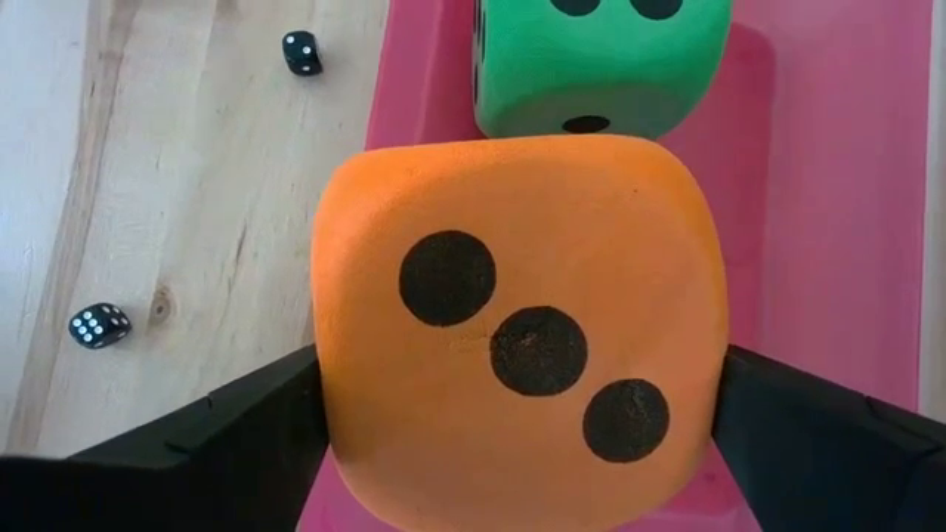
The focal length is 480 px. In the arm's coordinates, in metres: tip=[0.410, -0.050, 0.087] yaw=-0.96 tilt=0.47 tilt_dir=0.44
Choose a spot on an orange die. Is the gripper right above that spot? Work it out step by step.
Orange die: pixel (521, 281)
Where the gripper would land: (521, 353)
Offset right in the image ≈ -0.005 m
Offset up in the image ≈ 0.014 m
Image right, in the arm's axes = (cos(yaw), sin(yaw)) = (cos(-0.96), sin(-0.96)) = (0.574, -0.819)
Image up, in the arm's axes = (-sin(yaw), cos(yaw)) = (0.819, 0.574)
Move = offset right × image right + offset up × image up = -0.005 × (0.574, -0.819) + 0.014 × (0.819, 0.574) = (0.009, 0.012) m
Target = tip + move = (0.410, -0.050) + (0.009, 0.012) = (0.419, -0.038) m
Distance to move = √(0.009² + 0.012²) = 0.015 m
Lined up (within 0.02 m)? 0.015 < 0.02, so yes
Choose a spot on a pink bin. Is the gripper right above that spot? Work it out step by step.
Pink bin: pixel (800, 142)
Where the gripper would land: (521, 353)
Offset right in the image ≈ 0.143 m
Offset up in the image ≈ 0.087 m
Image right, in the arm's axes = (cos(yaw), sin(yaw)) = (cos(-0.96), sin(-0.96)) = (0.574, -0.819)
Image up, in the arm's axes = (-sin(yaw), cos(yaw)) = (0.819, 0.574)
Move = offset right × image right + offset up × image up = 0.143 × (0.574, -0.819) + 0.087 × (0.819, 0.574) = (0.153, -0.067) m
Target = tip + move = (0.410, -0.050) + (0.153, -0.067) = (0.563, -0.117) m
Distance to move = √(0.153² + (-0.067)²) = 0.167 m
Lined up (within 0.02 m)? 0.167 ≥ 0.02, so no
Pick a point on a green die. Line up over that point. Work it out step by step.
Green die: pixel (593, 65)
Where the gripper would land: (521, 353)
Offset right in the image ≈ 0.027 m
Offset up in the image ≈ 0.085 m
Image right, in the arm's axes = (cos(yaw), sin(yaw)) = (cos(-0.96), sin(-0.96)) = (0.574, -0.819)
Image up, in the arm's axes = (-sin(yaw), cos(yaw)) = (0.819, 0.574)
Move = offset right × image right + offset up × image up = 0.027 × (0.574, -0.819) + 0.085 × (0.819, 0.574) = (0.085, 0.027) m
Target = tip + move = (0.410, -0.050) + (0.085, 0.027) = (0.495, -0.023) m
Distance to move = √(0.085² + 0.027²) = 0.089 m
Already lined up (within 0.02 m)? 0.089 ≥ 0.02, so no
